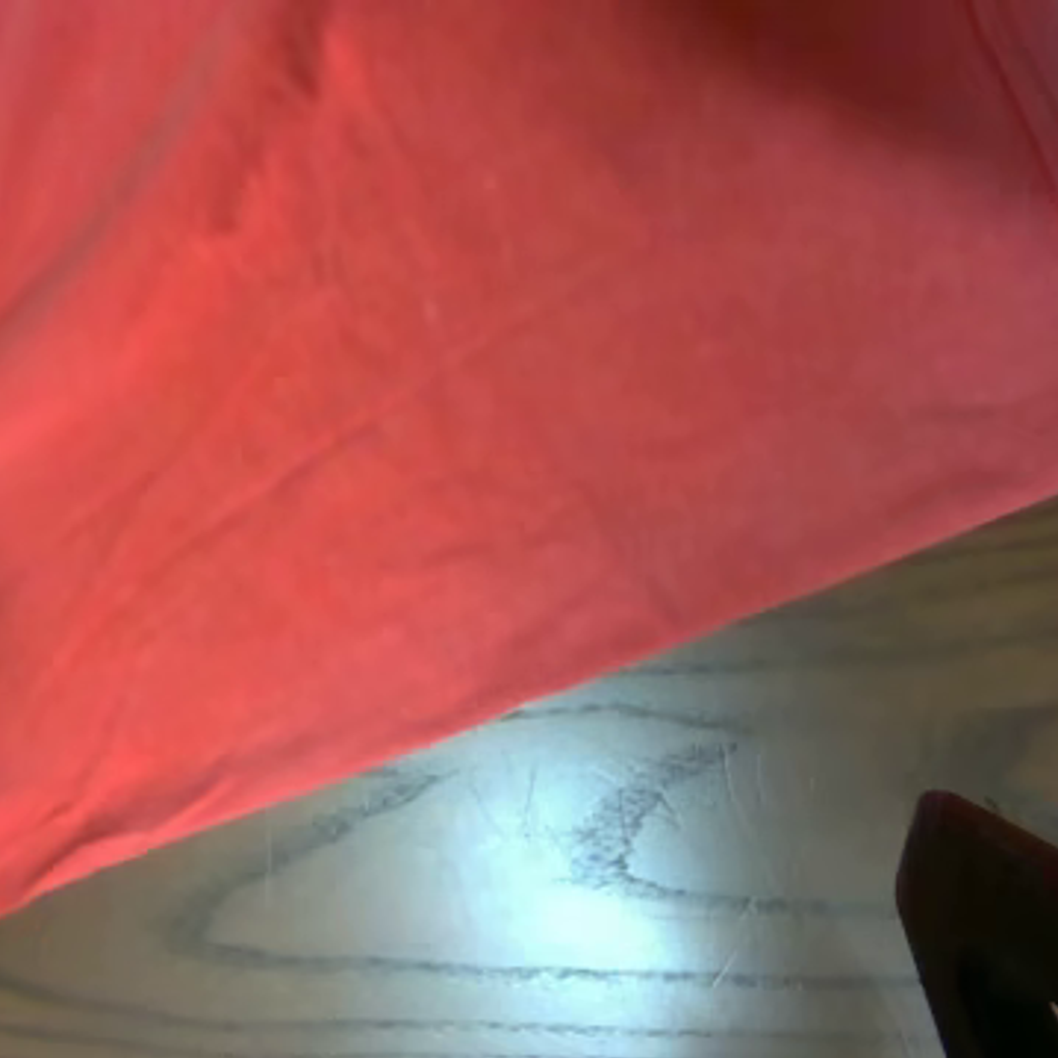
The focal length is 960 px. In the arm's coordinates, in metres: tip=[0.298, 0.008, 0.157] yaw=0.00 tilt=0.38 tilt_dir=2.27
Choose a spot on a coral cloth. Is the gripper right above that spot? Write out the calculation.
Coral cloth: at (178, 384)
Spot straight below the gripper: (583, 573)
Error right in the picture ≈ -0.118 m
Error up in the picture ≈ 0.050 m
Picture right, in the arm's axes = (cos(yaw), sin(yaw)) = (cos(0.00), sin(0.00)) = (1.000, 0.000)
Picture up, in the arm's axes = (-sin(yaw), cos(yaw)) = (0.000, 1.000)
Move = error right × picture right + error up × picture up = -0.118 × (1.000, 0.000) + 0.050 × (0.000, 1.000) = (-0.118, 0.050) m
New position = tip + move = (0.298, 0.008) + (-0.118, 0.050) = (0.180, 0.058) m
Distance to move = √((-0.118)² + 0.050²) = 0.128 m
Lined up (within 0.02 m)? 0.128 ≥ 0.02, so no
